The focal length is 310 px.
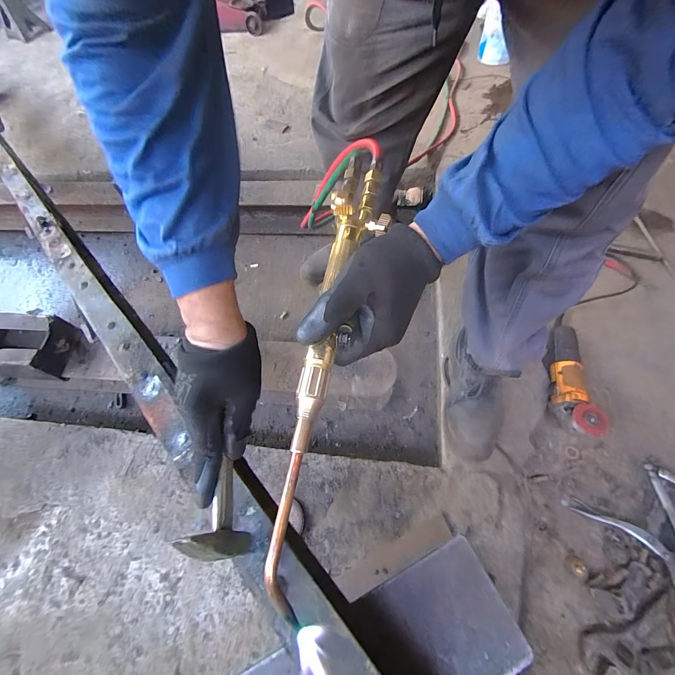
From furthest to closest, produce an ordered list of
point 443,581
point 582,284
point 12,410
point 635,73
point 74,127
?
point 74,127, point 12,410, point 582,284, point 443,581, point 635,73

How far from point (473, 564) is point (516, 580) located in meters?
0.303

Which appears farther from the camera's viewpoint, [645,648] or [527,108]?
[645,648]

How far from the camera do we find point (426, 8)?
393mm

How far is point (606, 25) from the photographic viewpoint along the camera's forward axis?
0.675 ft

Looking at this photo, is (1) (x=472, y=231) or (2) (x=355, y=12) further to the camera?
(2) (x=355, y=12)

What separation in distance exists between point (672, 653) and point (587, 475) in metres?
0.266

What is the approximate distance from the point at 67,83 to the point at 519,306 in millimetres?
2688

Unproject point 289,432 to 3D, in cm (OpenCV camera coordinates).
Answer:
(-12.8, 25.7, 82.3)

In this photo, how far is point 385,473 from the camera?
25.25 inches

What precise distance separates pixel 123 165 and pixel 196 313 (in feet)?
0.442

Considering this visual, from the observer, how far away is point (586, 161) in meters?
0.228

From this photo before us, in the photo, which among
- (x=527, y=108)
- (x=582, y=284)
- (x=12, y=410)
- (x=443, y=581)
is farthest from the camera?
(x=12, y=410)

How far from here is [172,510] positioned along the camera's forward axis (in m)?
0.639

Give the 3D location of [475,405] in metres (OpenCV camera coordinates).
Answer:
(0.281, 0.137, 0.621)

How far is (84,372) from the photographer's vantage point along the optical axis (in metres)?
0.776

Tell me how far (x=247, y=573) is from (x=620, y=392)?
831mm

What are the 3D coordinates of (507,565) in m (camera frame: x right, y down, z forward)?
(0.312, 0.418, 0.561)

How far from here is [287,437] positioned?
0.811m

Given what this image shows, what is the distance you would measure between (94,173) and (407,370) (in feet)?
4.903

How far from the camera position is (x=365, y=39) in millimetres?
461

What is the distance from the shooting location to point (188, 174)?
0.258m

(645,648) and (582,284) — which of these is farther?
(645,648)
